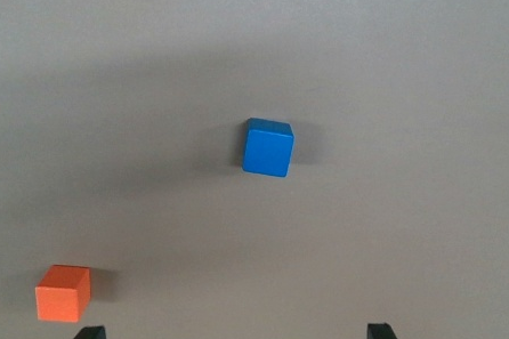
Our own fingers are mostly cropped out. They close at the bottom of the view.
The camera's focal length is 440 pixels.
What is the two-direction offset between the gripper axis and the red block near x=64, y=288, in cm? 23 cm to the left and 12 cm down
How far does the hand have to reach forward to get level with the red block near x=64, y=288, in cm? 36 cm
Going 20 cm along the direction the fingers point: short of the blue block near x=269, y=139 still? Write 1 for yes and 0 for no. 1
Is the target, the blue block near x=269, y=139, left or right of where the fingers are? right
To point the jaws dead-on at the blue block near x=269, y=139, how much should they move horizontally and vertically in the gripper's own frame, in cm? 2 cm to the right and 6 cm up
